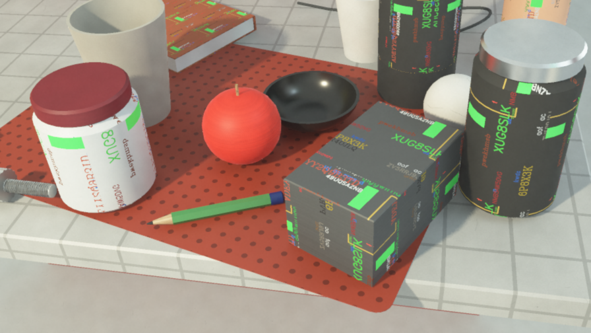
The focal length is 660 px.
Prompt: Looking at this photo, what's the depth of the jar at pixel (93, 136)? [millimeters] Tell me briefly.
Response: Roughly 489 mm from the viewpoint.

Prompt: From this vantage point, how far off is the box at pixel (373, 190)? [millimeters] Tell me briefly.
Response: It's 446 mm away.

Prompt: distance from camera to the cup at pixel (128, 47)? [millimeters] Tell me briefly.
Response: About 569 mm.

Prompt: How much farther from the camera is the spot at pixel (402, 63) than the spot at pixel (487, 271)? [millimeters] Tell me briefly.
Response: The spot at pixel (402, 63) is 138 mm farther back.

